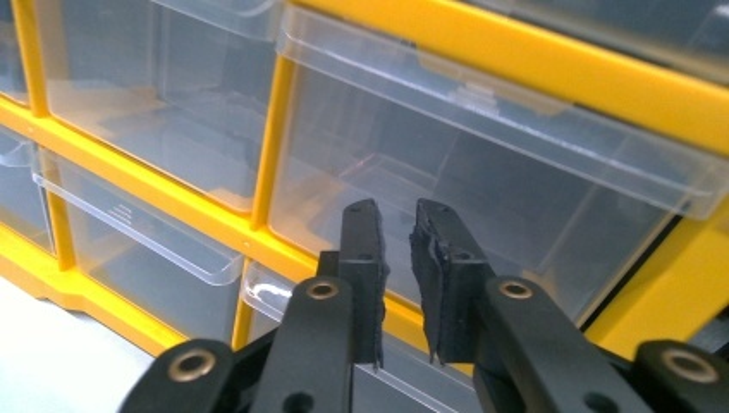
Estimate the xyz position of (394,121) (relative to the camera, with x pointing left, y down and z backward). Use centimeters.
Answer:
(-0.9, -2.5, -10.9)

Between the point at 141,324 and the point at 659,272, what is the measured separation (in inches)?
9.05

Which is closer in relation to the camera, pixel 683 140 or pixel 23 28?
pixel 683 140

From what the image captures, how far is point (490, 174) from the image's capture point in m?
0.104

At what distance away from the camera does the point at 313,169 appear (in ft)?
0.416

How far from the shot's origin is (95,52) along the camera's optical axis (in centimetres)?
14.5

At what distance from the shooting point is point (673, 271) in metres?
0.093

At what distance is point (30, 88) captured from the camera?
16.3 centimetres

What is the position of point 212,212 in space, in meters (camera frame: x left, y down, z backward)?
(0.061, 0.002, -0.149)

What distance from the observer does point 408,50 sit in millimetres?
96

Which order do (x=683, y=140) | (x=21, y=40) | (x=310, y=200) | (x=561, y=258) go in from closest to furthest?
(x=683, y=140), (x=561, y=258), (x=310, y=200), (x=21, y=40)

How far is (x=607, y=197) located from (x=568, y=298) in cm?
3.2

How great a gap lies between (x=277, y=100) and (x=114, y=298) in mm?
170

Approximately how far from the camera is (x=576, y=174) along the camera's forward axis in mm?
93

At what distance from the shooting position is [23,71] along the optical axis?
0.163 metres

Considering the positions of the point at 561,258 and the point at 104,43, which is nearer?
the point at 561,258
